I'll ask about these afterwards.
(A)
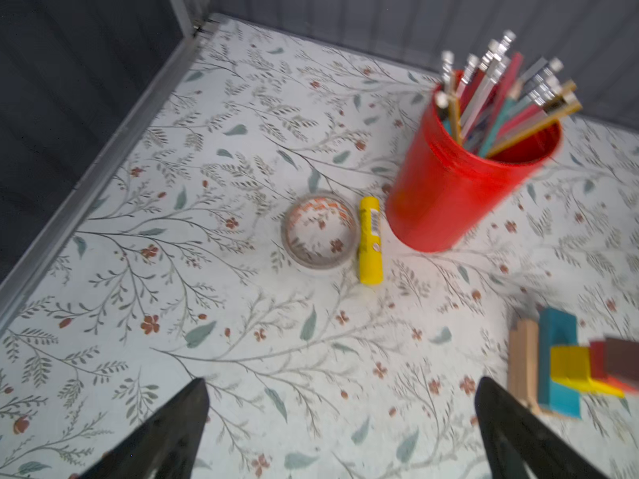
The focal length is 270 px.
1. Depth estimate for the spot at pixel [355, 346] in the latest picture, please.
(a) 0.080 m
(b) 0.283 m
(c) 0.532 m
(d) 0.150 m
(b)
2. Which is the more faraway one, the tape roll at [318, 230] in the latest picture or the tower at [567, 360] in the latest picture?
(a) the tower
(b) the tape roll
(b)
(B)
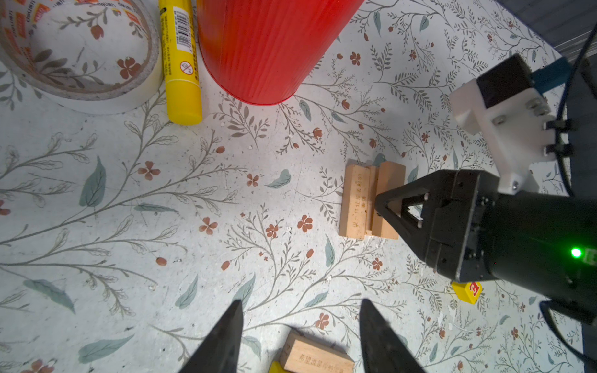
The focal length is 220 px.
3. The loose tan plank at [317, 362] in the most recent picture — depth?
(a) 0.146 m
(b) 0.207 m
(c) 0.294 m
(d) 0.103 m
(b)
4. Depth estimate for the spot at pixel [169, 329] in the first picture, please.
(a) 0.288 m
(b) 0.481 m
(a)
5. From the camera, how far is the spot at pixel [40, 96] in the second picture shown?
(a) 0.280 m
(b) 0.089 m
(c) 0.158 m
(c)
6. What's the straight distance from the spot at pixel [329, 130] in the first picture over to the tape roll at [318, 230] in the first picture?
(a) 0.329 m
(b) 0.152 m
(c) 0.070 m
(b)
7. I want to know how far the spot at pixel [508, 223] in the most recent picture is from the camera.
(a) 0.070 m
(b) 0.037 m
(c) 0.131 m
(c)
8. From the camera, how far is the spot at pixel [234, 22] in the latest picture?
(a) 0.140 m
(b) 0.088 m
(a)
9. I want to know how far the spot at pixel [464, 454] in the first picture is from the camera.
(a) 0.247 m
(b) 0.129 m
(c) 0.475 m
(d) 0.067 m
(a)
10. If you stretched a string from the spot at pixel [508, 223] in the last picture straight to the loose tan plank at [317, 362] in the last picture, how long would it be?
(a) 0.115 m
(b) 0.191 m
(b)
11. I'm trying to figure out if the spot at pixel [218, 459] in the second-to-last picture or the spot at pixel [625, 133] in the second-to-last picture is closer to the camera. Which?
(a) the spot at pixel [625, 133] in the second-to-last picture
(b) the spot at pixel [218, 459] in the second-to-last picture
(b)
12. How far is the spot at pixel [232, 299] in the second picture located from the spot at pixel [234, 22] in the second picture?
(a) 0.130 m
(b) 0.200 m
(b)
